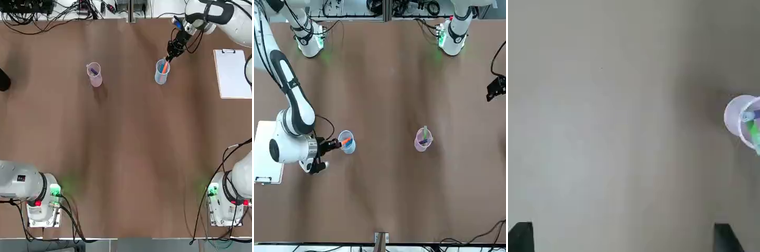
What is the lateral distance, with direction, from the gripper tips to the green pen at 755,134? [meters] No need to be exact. 0.19 right
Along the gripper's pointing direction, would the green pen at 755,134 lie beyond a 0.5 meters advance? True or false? false
